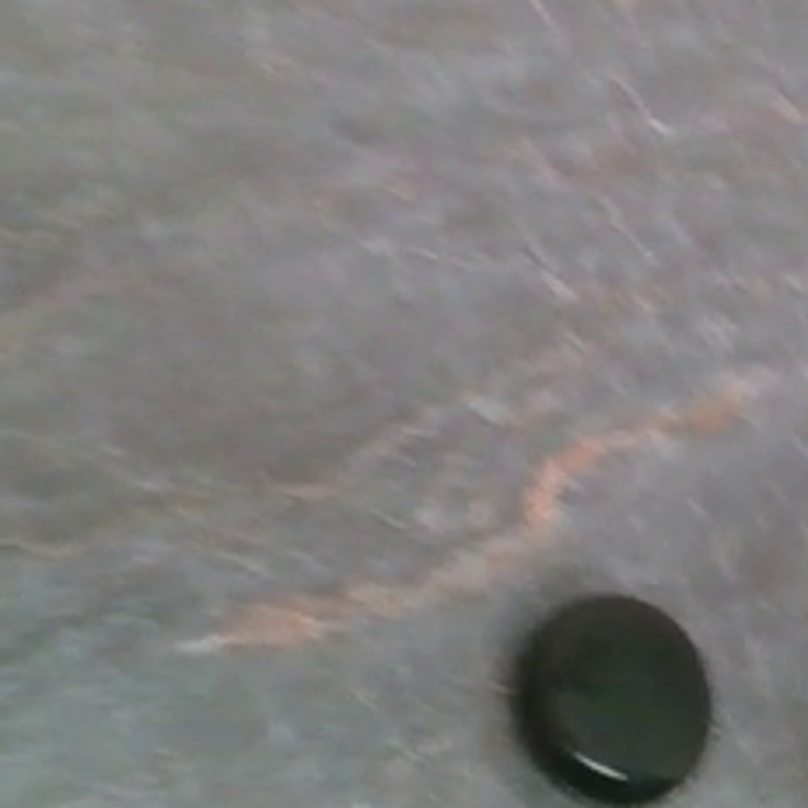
Q: Would you say the black case is wider than 3 cm? Format: JSON
A: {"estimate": true}
